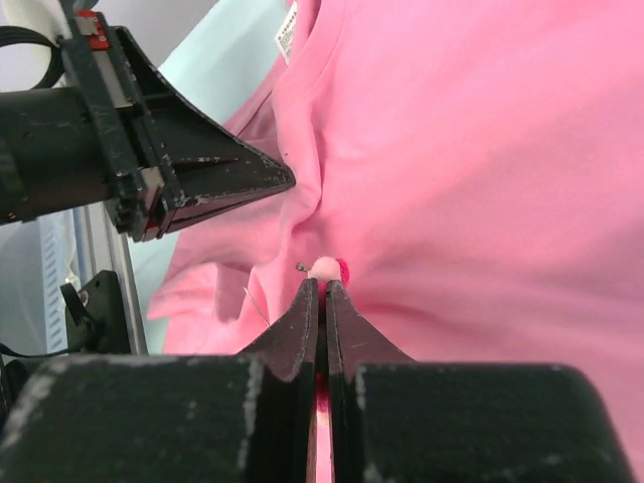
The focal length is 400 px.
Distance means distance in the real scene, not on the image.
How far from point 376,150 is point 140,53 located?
0.135 m

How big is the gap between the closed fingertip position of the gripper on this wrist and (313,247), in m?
0.071

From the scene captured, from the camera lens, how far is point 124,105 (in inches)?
7.33

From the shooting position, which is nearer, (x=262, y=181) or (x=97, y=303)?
(x=262, y=181)

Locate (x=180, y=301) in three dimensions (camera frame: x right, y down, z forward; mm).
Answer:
(-97, 38, 262)

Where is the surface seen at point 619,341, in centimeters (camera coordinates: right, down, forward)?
(11.3, 3.8, 15.0)

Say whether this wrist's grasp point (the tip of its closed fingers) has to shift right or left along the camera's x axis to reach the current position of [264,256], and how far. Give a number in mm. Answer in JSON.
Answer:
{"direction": "left", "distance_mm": 37}

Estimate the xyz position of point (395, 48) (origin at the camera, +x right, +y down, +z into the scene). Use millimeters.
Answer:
(41, -114, 228)

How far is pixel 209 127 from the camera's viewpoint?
8.74 inches

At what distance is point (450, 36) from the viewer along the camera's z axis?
0.209 metres

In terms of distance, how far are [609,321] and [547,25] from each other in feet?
0.452

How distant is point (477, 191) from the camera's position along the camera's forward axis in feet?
0.620

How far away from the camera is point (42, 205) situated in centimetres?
17.9

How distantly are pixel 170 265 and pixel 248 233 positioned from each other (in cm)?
8.0

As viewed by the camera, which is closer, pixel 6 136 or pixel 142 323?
pixel 6 136

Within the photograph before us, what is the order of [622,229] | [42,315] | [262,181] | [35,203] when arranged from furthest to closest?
[42,315], [262,181], [35,203], [622,229]

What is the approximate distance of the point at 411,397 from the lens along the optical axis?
0.107ft

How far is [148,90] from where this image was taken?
0.679 feet

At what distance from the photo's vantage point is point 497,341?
0.562ft

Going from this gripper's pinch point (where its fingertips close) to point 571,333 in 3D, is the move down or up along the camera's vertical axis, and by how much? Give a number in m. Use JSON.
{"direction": "down", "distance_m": 0.020}

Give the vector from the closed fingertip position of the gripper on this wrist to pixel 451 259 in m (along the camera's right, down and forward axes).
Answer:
(0.061, -0.010, 0.040)

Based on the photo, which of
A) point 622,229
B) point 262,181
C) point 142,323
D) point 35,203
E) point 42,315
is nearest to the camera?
point 622,229

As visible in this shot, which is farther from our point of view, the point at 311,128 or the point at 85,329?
the point at 85,329

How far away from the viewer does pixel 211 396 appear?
33mm

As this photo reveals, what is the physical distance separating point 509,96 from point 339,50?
0.371ft

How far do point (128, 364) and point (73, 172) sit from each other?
18.0 cm

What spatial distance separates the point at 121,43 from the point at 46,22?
0.038 meters
